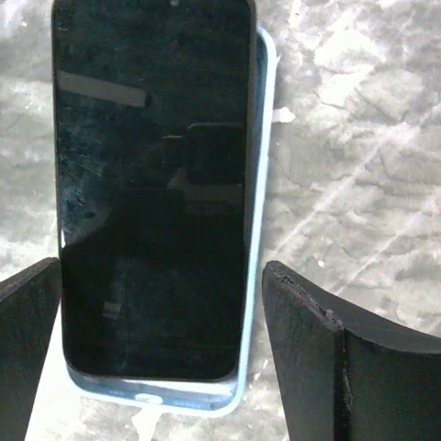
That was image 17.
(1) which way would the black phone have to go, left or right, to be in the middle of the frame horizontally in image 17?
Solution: right
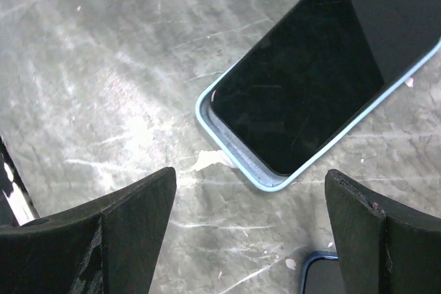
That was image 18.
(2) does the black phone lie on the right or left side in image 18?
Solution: right
